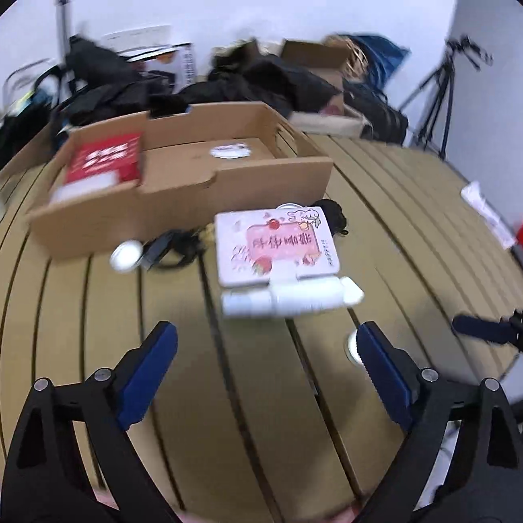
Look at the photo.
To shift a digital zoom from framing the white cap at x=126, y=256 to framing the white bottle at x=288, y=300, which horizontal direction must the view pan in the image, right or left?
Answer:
Right.
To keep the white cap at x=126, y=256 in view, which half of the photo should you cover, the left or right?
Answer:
Right.
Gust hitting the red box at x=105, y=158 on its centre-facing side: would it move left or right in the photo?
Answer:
Left.
